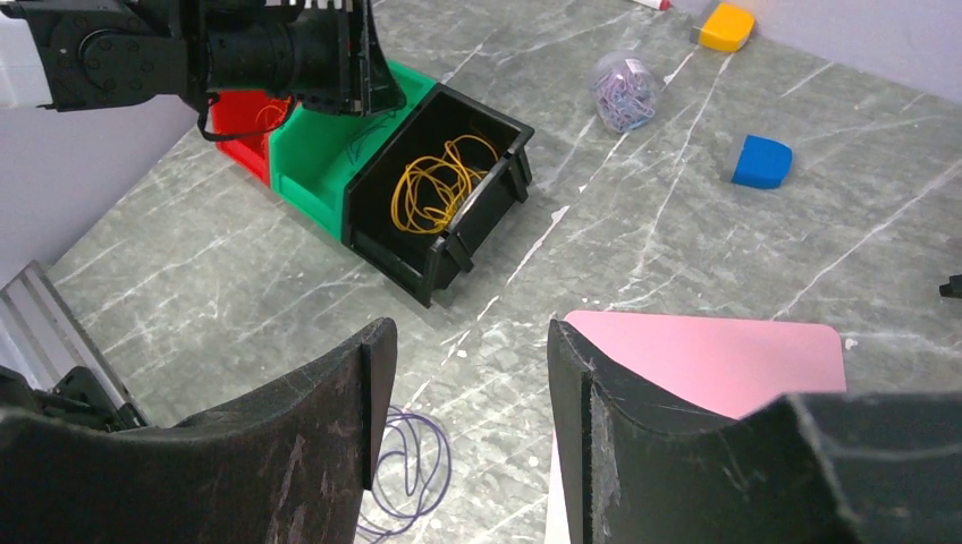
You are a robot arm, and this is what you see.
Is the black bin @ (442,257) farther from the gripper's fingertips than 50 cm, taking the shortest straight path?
No
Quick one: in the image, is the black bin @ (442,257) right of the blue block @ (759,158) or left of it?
Left
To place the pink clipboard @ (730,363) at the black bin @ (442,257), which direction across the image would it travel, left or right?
Left
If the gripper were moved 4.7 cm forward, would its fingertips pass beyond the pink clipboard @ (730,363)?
No
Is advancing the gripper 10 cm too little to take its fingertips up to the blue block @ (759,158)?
Yes
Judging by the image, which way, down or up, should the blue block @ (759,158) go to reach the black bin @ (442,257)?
Down
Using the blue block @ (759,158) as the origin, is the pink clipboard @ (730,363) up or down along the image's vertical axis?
Down
